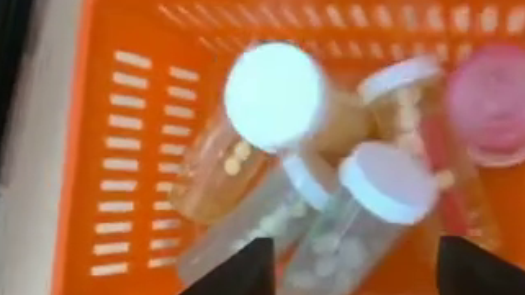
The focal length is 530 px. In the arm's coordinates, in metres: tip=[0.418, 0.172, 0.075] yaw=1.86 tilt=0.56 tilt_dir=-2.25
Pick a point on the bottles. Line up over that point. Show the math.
Bottles: at (350, 204)
Spot straight below the gripper: (414, 249)
Error right in the picture ≈ -0.010 m
Error up in the picture ≈ 0.013 m
Picture right, in the arm's axes = (cos(yaw), sin(yaw)) = (cos(1.86), sin(1.86)) = (-0.285, 0.958)
Picture up, in the arm's axes = (-sin(yaw), cos(yaw)) = (-0.958, -0.285)
Move = error right × picture right + error up × picture up = -0.010 × (-0.285, 0.958) + 0.013 × (-0.958, -0.285) = (-0.010, -0.013) m
New position = tip + move = (0.418, 0.172) + (-0.010, -0.013) = (0.408, 0.159) m
Distance to move = √((-0.010)² + (-0.013)²) = 0.016 m
Lined up to begin with (within 0.02 m)? 0.016 < 0.02, so yes
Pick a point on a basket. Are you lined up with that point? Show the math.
Basket: at (115, 115)
Spot straight below the gripper: (414, 249)
Error right in the picture ≈ -0.086 m
Error up in the picture ≈ 0.042 m
Picture right, in the arm's axes = (cos(yaw), sin(yaw)) = (cos(1.86), sin(1.86)) = (-0.285, 0.958)
Picture up, in the arm's axes = (-sin(yaw), cos(yaw)) = (-0.958, -0.285)
Move = error right × picture right + error up × picture up = -0.086 × (-0.285, 0.958) + 0.042 × (-0.958, -0.285) = (-0.016, -0.094) m
New position = tip + move = (0.418, 0.172) + (-0.016, -0.094) = (0.402, 0.078) m
Distance to move = √((-0.016)² + (-0.094)²) = 0.095 m
Lined up (within 0.02 m)? 0.095 ≥ 0.02, so no
